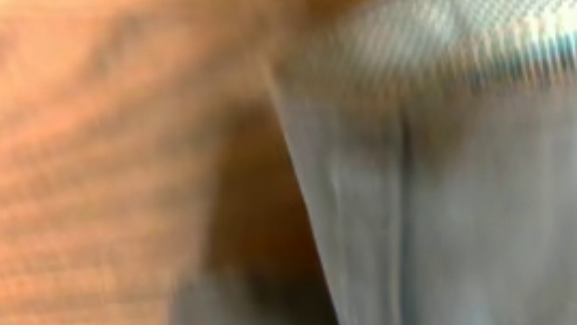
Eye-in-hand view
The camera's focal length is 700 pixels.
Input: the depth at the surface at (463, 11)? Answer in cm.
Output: 14.1 cm.
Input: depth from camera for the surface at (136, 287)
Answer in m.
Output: 0.198 m.
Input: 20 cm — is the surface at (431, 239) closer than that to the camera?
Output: Yes.
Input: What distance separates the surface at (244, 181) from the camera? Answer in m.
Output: 0.179 m.
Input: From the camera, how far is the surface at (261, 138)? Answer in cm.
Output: 17.4 cm.
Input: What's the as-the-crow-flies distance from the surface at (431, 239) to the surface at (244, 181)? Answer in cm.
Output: 6.6 cm.
